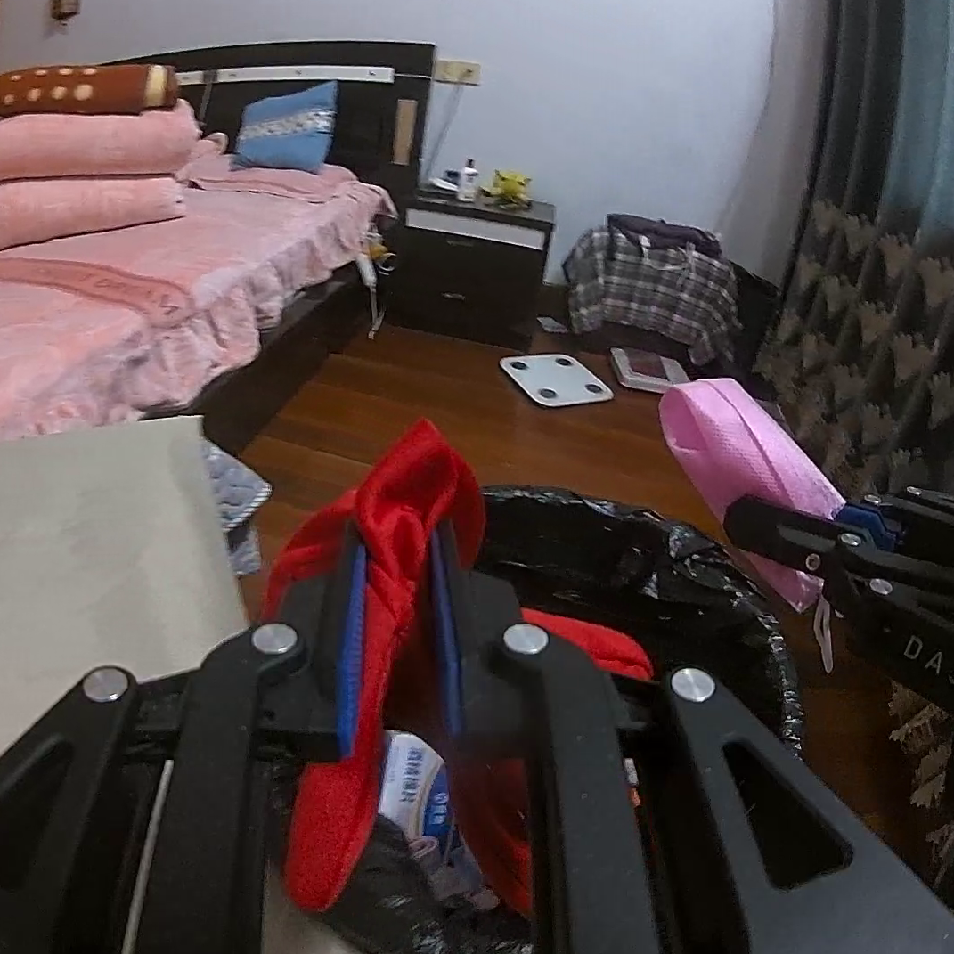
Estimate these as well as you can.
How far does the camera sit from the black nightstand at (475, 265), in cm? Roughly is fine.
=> about 174 cm
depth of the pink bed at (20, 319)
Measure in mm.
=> about 761 mm
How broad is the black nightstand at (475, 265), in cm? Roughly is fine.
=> about 50 cm
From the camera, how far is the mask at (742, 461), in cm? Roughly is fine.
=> about 15 cm
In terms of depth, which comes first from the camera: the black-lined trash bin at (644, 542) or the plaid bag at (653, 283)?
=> the black-lined trash bin
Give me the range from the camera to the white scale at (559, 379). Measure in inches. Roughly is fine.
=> about 66 in
